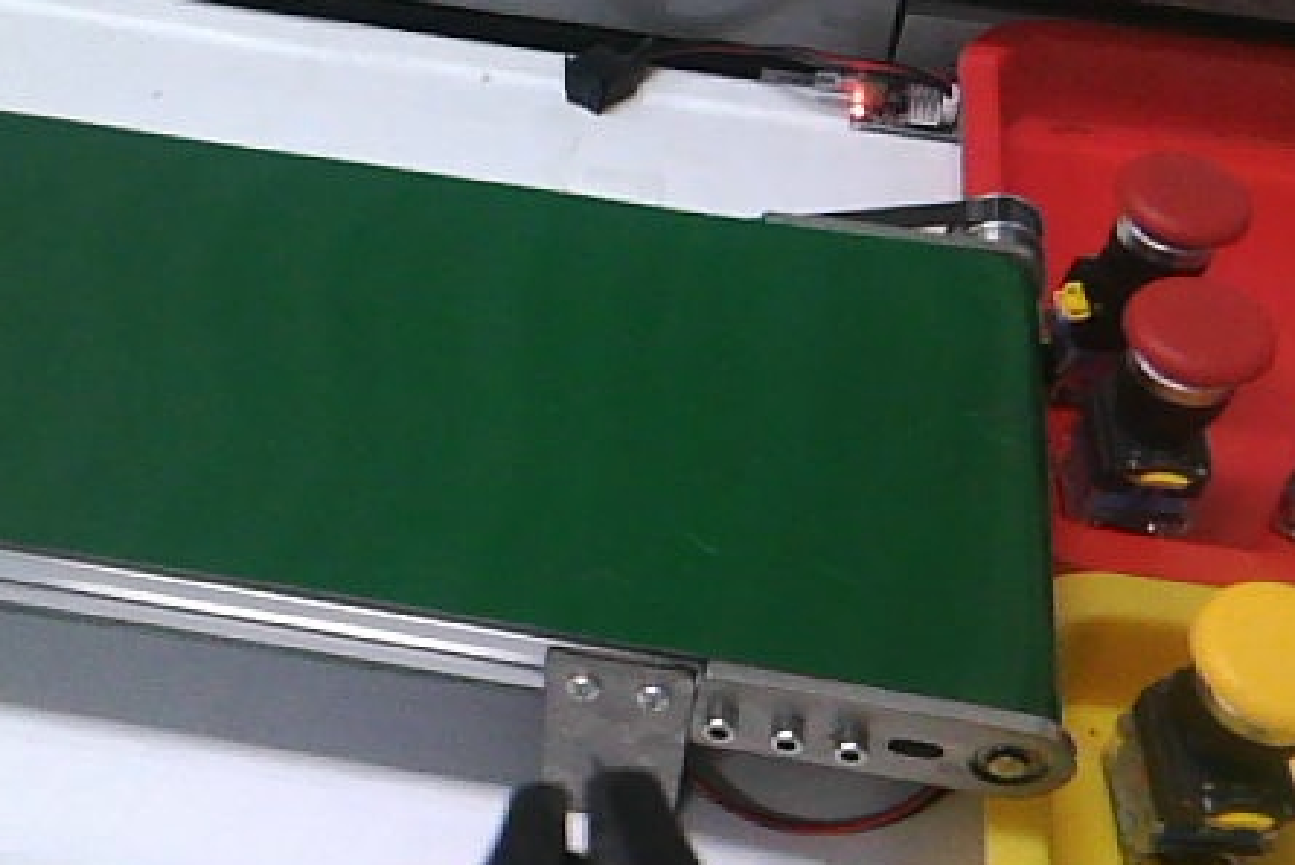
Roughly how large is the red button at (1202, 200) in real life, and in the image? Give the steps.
Actual span ≈ 3.5 cm
Edges: (1121, 200), (1249, 200)
Apparent span = 1249 − 1121 = 128 px
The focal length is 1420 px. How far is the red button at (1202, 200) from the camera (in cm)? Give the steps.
Distance = focal length × actual span ÷ apparent span = 1420 × 3.5 ÷ 128 = 38.8 cm
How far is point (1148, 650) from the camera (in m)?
0.371
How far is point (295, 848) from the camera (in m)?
0.353
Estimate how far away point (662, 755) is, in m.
0.331
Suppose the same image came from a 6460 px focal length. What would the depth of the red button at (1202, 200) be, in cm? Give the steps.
Distance = focal length × actual span ÷ apparent span = 6460 × 3.5 ÷ 128 = 176.6 cm
